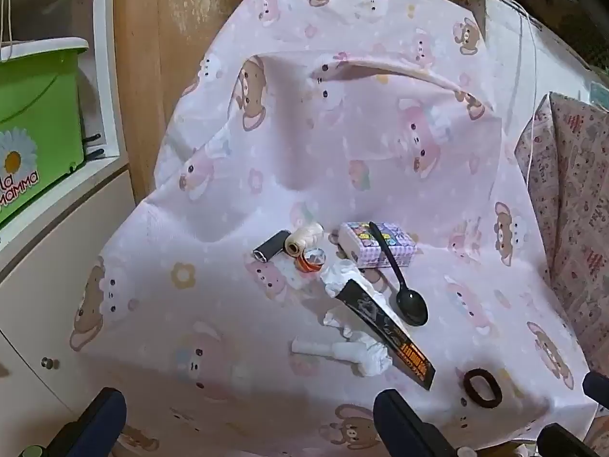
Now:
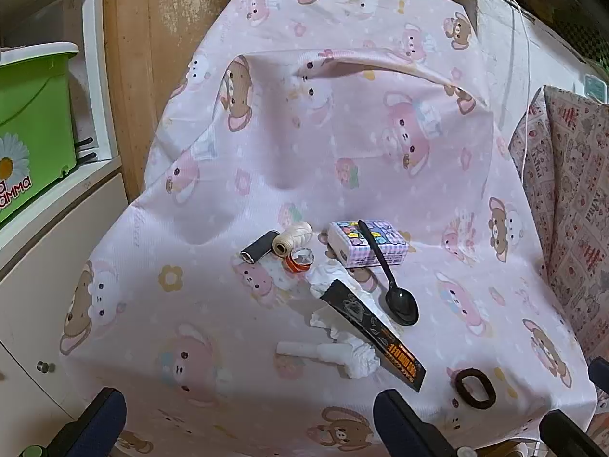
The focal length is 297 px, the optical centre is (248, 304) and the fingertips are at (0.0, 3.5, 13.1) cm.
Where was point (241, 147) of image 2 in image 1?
[255, 146]
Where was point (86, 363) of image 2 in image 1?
[98, 359]
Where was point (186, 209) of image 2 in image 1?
[199, 206]
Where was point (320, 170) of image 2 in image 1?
[332, 171]
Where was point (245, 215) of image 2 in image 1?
[257, 214]
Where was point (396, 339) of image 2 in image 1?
[408, 338]
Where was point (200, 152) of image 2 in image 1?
[214, 150]
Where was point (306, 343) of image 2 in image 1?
[320, 342]
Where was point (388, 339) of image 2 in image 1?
[400, 339]
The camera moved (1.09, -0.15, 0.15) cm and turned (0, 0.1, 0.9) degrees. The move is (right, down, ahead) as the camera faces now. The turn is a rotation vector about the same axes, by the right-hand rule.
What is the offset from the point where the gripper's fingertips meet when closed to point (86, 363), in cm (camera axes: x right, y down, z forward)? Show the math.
In image 1: (98, 359)
Lens distortion: too large to triangulate
Depth by eye ≈ 20.9 cm
Right of the camera ≈ -13.0 cm
Down from the camera ≈ 4.7 cm
From the fingertips = (right, down, depth) − fingertips = (-13.0, 4.7, 20.9) − (0.0, 3.5, 13.1) = (-13.0, 1.2, 7.8) cm
Would closing now pinch that exact spot? no
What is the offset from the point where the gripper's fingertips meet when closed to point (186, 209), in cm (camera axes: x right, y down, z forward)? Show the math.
In image 1: (199, 206)
Lens distortion: too large to triangulate
Depth by eye ≈ 27.9 cm
Right of the camera ≈ -6.2 cm
Down from the camera ≈ -9.5 cm
From the fingertips = (right, down, depth) − fingertips = (-6.2, -9.5, 27.9) − (0.0, 3.5, 13.1) = (-6.2, -13.0, 14.8) cm
Would closing now pinch that exact spot? no
